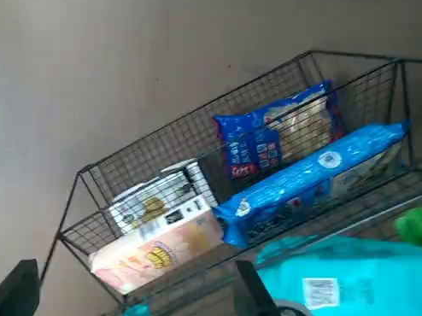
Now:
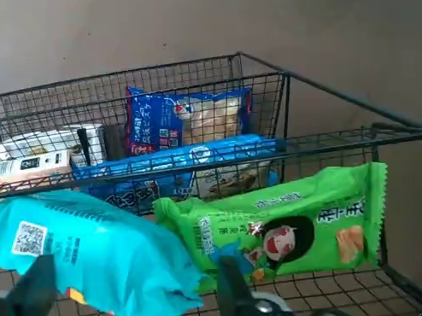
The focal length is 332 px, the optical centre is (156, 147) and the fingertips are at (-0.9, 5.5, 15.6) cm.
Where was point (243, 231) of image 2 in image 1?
out of view
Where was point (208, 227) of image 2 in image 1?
out of view
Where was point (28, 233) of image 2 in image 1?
[318, 287]
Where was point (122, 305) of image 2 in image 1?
out of view
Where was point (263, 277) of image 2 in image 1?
out of view
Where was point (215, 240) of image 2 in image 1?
out of view
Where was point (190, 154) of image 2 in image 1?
[320, 163]
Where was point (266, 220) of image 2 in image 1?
out of view
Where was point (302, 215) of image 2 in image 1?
out of view
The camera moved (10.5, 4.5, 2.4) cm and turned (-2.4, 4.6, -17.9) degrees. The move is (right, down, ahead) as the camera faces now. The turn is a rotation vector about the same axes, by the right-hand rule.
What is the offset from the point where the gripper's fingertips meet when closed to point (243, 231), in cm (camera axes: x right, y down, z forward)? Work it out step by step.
Same point in image 1: out of view, so can't triangulate
Depth ≈ 16.3 cm
Right of the camera = (x - centre x) * depth / focal length = (243 - 156) * 16.3 / 332 = 4.3 cm
Down from the camera = (y - centre y) * depth / focal length = (231 - 147) * 16.3 / 332 = 4.1 cm
From the fingertips = (right, down, depth) - fingertips = (4.3, 4.1, 16.3) - (-0.9, 5.5, 15.6) = (5.2, -1.4, 0.7) cm
Is that point where the fingertips would close? no
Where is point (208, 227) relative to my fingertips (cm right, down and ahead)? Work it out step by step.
Same point in image 1: out of view, so can't triangulate
Depth ≈ 16.4 cm
Right of the camera = (x - centre x) * depth / focal length = (208 - 156) * 16.4 / 332 = 2.6 cm
Down from the camera = (y - centre y) * depth / focal length = (227 - 147) * 16.4 / 332 = 4.0 cm
From the fingertips = (right, down, depth) - fingertips = (2.6, 4.0, 16.4) - (-0.9, 5.5, 15.6) = (3.5, -1.5, 0.8) cm
Is that point where the fingertips would close? maybe
